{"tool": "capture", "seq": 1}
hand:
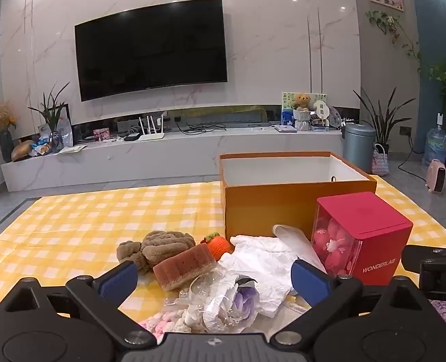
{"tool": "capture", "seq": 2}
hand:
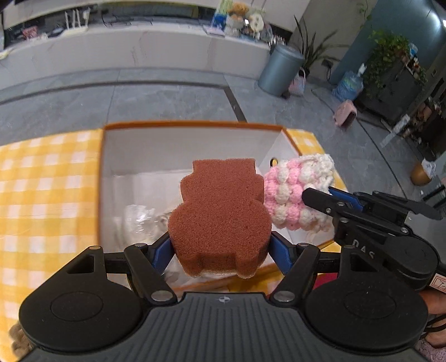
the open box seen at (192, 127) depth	0.9 ft
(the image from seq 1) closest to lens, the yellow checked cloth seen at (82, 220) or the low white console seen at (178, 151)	the yellow checked cloth
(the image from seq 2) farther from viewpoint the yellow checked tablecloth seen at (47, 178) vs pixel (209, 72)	pixel (209, 72)
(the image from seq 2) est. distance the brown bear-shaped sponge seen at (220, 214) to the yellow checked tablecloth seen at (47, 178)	1.1 ft
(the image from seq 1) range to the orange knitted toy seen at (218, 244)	1.4 ft
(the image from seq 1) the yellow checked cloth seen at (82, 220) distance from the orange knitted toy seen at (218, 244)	1.2 ft
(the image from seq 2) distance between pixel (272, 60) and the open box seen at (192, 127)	4.6 ft
